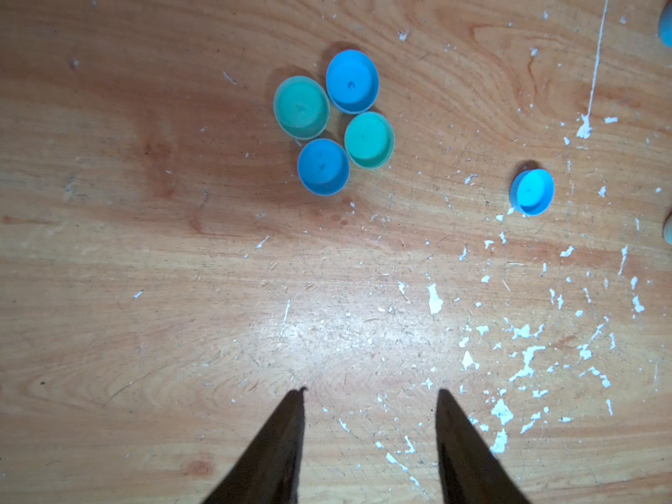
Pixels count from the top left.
Prompt: Depth reading at point (485, 355)?
Response: 19 centimeters

Prompt: how far is it point (599, 283) to point (55, 253)
Response: 33 centimeters

Prompt: is point (599, 283) further away than 10 centimeters from cam
True or false?
Response: true

Prompt: I'm checking: point (356, 192) further than 20 centimeters from the camera? True or false?
Response: false

